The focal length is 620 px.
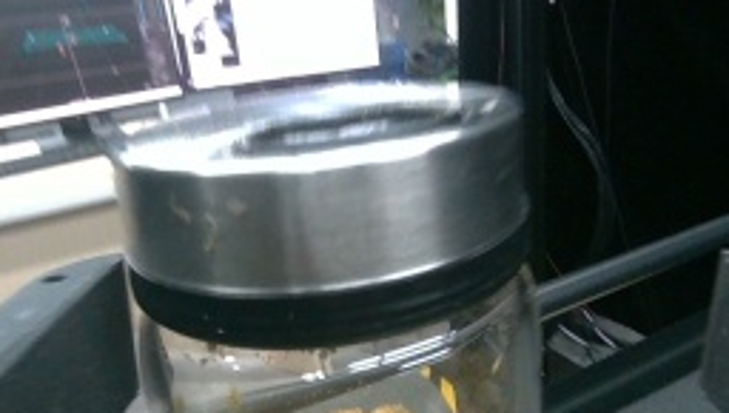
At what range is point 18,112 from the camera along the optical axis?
5.458ft

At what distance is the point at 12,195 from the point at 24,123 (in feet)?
1.354

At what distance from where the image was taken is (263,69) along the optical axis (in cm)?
185.9

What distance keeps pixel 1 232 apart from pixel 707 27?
1421mm

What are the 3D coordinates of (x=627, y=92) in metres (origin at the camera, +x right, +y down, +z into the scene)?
(0.523, -0.225, 1.229)

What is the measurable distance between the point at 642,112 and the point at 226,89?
1.149 m

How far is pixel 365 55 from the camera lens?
1969mm

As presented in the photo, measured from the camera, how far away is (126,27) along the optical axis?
172.2 cm

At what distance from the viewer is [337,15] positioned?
6.273 feet

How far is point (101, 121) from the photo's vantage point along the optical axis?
174.6 centimetres

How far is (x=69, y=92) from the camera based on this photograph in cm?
170.0

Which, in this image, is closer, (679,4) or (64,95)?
(679,4)

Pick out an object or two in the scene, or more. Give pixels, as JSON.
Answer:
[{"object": "jar", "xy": [334, 314]}]

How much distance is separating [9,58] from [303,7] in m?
0.811

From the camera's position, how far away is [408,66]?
2029 millimetres

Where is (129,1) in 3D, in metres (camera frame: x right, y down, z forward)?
(-0.644, -0.561, 1.713)
